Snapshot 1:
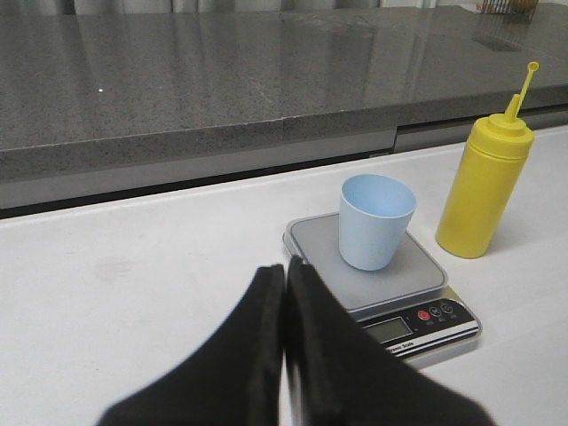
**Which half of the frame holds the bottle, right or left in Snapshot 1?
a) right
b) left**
a) right

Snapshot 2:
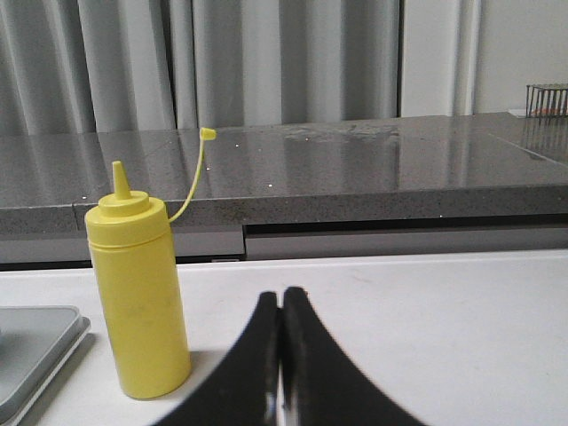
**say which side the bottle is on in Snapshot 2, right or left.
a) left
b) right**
a) left

